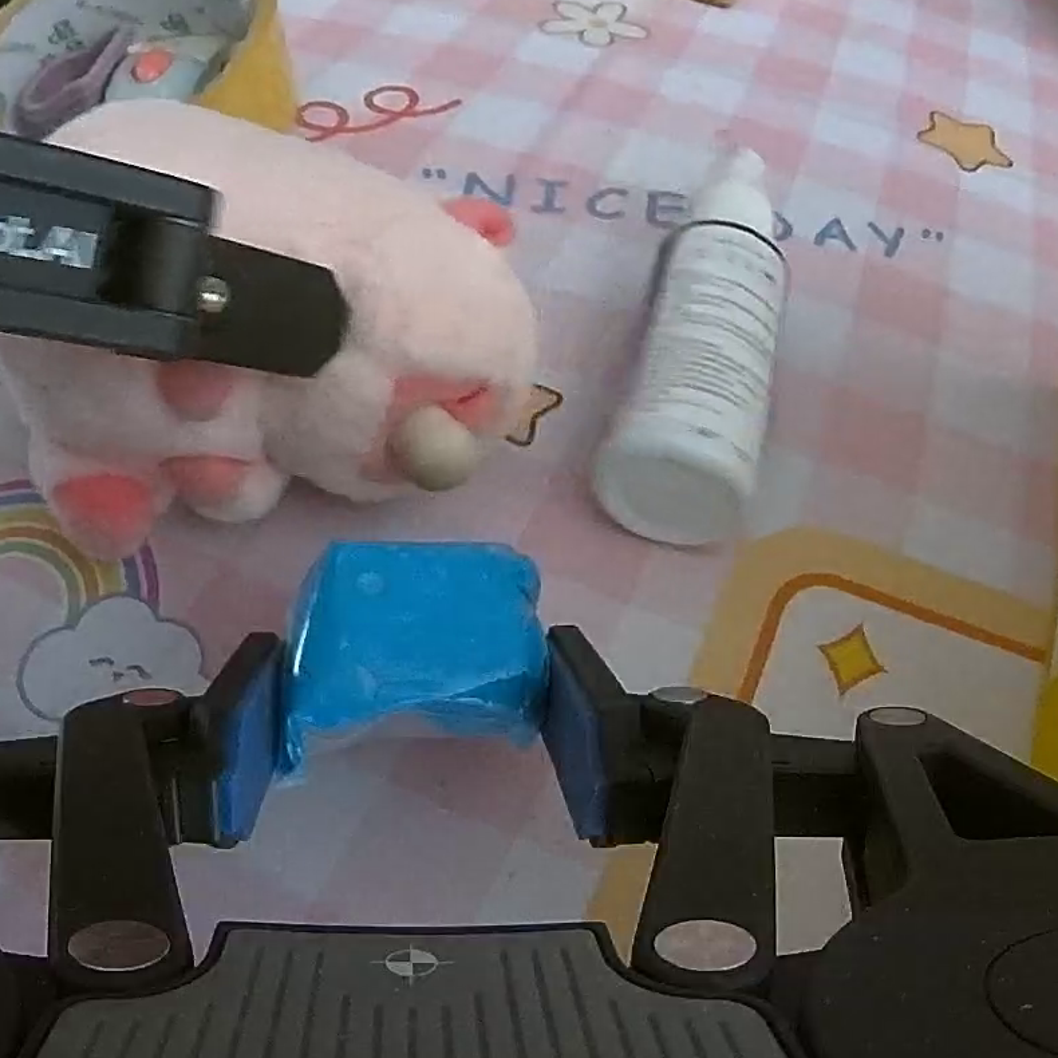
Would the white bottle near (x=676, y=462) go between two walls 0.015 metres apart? No
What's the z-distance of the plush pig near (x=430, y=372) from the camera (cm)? About 17.8 centimetres
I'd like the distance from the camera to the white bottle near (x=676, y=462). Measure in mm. About 189 millimetres
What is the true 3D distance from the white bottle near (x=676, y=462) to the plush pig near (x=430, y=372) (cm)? About 5.2 centimetres
